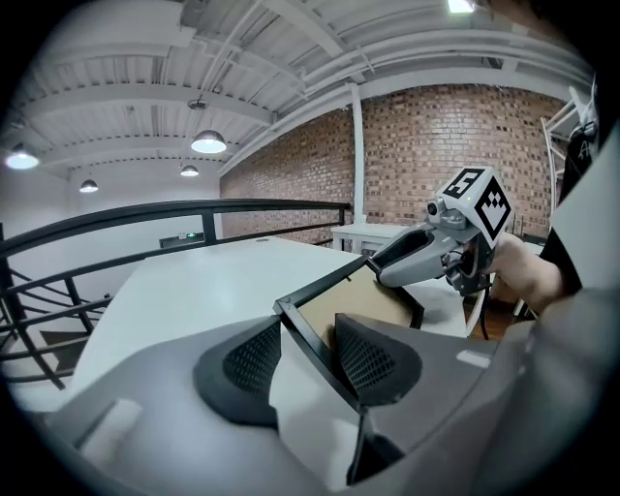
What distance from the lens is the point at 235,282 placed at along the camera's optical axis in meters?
0.275

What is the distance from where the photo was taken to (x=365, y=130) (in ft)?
4.958

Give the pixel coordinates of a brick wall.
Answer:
(455,145)

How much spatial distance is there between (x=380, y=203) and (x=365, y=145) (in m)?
0.773

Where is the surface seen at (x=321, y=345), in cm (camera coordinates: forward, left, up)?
(9.0, -0.8, -6.9)

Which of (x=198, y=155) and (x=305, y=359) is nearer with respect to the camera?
(x=305, y=359)

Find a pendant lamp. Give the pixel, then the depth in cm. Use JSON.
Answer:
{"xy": [209, 143], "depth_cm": 159.4}

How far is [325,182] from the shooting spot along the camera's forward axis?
208.5cm

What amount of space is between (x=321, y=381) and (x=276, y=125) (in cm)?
326.5

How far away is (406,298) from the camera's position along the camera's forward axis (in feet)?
0.517

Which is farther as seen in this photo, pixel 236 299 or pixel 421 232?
pixel 236 299

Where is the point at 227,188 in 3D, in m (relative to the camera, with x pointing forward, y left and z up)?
(4.579, 2.933, 2.023)

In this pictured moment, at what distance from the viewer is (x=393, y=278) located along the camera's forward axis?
0.146m

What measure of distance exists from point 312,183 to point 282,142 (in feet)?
3.974

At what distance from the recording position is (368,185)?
5.461ft

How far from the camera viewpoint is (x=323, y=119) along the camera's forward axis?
1.873 meters

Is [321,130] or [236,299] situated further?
[321,130]

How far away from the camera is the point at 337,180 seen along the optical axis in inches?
77.00

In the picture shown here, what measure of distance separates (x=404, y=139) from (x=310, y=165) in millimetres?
1419
